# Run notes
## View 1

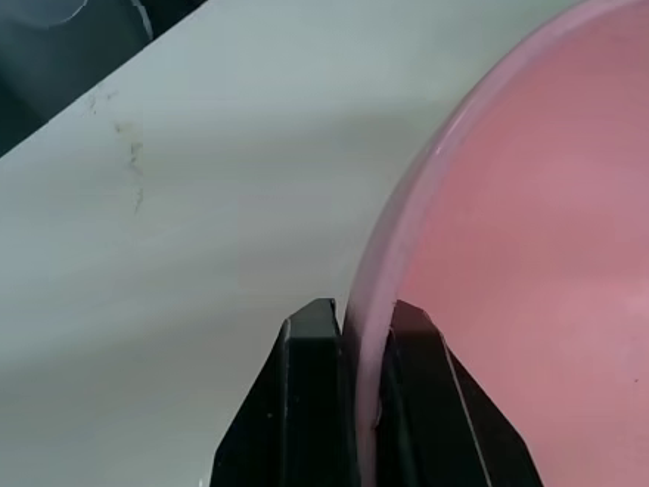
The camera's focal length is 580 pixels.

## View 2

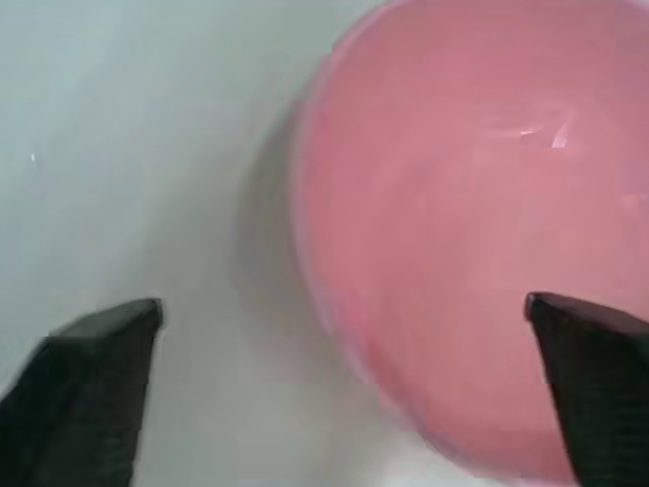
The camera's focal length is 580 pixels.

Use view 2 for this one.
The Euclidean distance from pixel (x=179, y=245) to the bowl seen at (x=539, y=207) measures 11.1 cm.
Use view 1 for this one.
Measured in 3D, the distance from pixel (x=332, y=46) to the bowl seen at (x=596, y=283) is 17.0 cm.
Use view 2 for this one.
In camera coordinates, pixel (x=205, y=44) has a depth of 18.4 cm.
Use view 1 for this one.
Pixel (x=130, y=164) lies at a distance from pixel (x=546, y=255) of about 16.6 cm.
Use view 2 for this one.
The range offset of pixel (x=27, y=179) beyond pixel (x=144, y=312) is 7.7 cm.
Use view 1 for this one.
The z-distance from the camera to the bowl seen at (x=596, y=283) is 13.8 cm.
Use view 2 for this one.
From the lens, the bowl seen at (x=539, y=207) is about 18.3 cm away.
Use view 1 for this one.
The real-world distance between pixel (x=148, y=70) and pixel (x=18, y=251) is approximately 8.9 cm.
